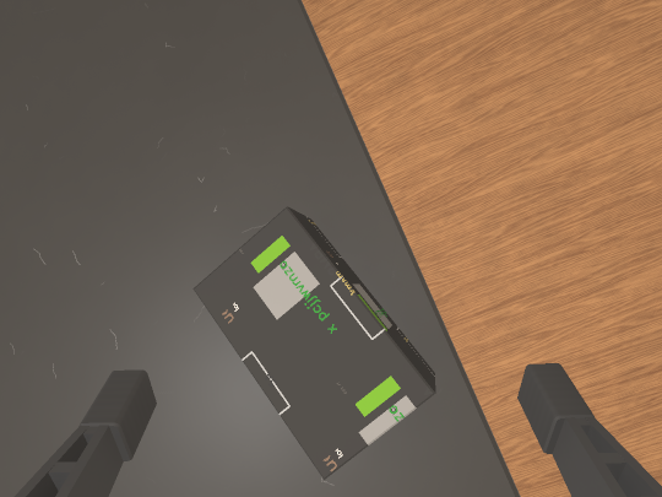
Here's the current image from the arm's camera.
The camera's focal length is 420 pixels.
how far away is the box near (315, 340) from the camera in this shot roughly 0.180m
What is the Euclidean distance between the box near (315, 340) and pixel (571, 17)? roughly 0.907m
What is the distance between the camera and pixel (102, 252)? roughly 0.257m
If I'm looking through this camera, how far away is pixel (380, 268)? roughly 0.216m
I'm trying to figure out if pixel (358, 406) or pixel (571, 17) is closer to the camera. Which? pixel (358, 406)
